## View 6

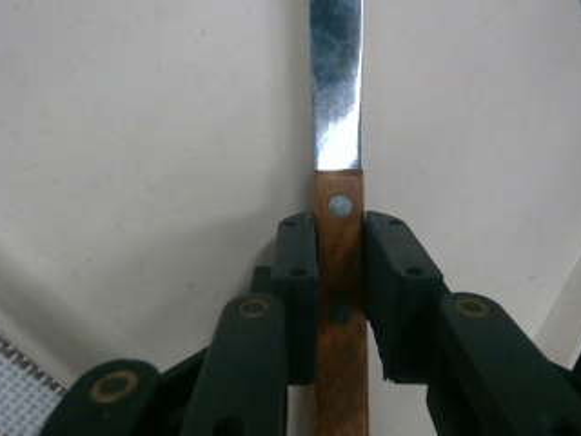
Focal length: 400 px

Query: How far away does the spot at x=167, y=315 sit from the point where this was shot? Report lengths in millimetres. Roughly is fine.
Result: approx. 101 mm
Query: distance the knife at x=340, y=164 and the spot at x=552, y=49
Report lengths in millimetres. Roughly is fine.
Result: approx. 151 mm
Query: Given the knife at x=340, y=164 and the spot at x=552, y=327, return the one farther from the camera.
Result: the spot at x=552, y=327
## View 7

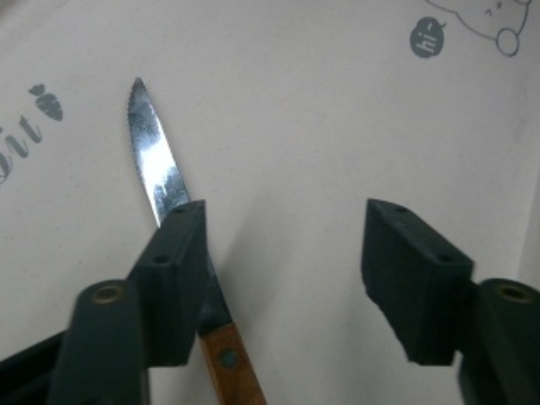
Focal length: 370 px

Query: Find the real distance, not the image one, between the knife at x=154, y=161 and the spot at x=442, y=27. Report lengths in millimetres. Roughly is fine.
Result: approx. 179 mm
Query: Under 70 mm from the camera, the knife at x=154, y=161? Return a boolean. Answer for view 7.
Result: false
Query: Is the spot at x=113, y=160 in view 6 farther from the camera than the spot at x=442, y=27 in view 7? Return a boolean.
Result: false
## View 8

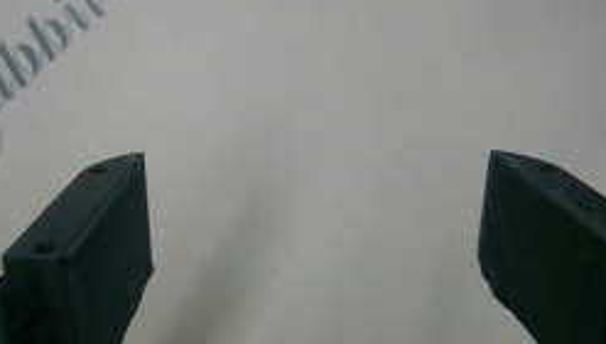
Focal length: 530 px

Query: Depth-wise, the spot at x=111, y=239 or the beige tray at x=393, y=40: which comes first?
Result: the spot at x=111, y=239
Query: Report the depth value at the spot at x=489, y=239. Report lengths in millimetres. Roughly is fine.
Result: approx. 106 mm
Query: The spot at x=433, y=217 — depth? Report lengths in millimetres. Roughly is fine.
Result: approx. 190 mm
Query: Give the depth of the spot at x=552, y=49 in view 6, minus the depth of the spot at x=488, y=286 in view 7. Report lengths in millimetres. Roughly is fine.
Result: 105 mm
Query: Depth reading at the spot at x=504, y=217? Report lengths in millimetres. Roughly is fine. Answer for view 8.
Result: approx. 98 mm
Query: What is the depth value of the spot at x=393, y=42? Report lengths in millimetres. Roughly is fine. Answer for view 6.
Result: approx. 137 mm
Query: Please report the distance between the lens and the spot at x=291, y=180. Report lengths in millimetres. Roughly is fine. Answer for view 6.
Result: approx. 118 mm
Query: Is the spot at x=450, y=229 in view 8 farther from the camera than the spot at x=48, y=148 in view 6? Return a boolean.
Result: true
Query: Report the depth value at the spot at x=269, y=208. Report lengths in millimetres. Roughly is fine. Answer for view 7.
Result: approx. 153 mm
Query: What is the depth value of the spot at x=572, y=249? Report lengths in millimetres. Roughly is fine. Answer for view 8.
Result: approx. 80 mm
